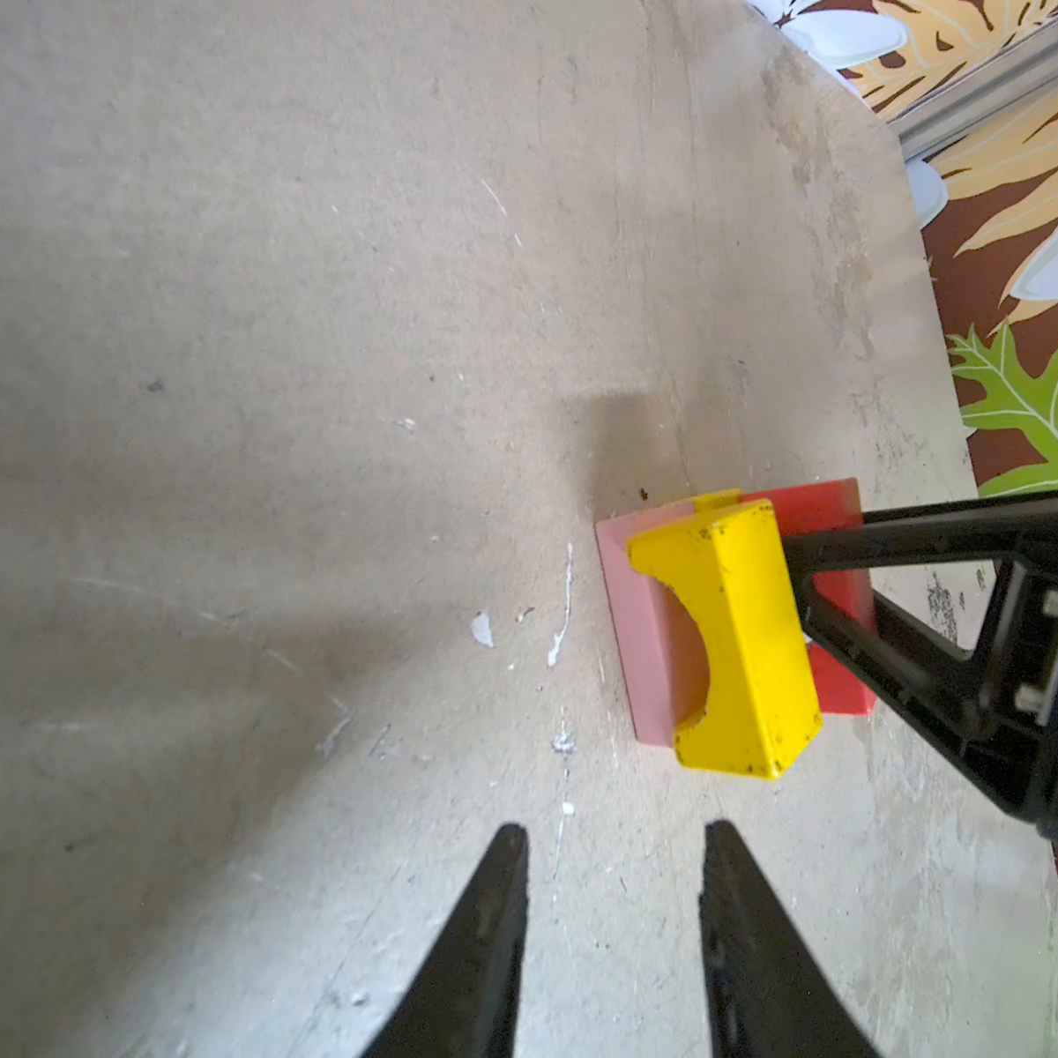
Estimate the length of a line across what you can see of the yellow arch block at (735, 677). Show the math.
True span ≈ 5.9 cm
Opposite edges: (696, 513), (758, 775)
Span in the image = √((758 - 696)² + (775 - 513)²) = 269 px
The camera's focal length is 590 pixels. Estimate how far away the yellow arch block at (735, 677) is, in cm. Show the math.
Depth = focal length × true span / span in the image = 590 × 5.9 / 269 = 12.9 cm
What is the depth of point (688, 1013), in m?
0.166
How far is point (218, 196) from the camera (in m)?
0.111
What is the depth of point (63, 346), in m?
0.092
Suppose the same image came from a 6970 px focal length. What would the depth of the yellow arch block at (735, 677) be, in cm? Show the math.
Depth = focal length × true span / span in the image = 6970 × 5.9 / 269 = 152.9 cm
